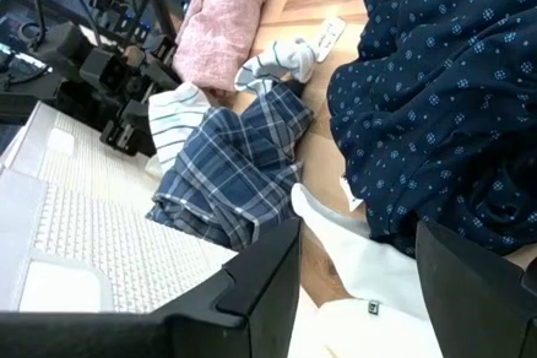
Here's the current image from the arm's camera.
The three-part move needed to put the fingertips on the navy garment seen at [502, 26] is seven centimetres right, six centimetres up and nine centimetres forward.
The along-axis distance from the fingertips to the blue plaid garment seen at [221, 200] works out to twenty centimetres.
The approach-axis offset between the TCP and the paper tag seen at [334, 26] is thirty-seven centimetres.
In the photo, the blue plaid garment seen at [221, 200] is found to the left of the gripper.
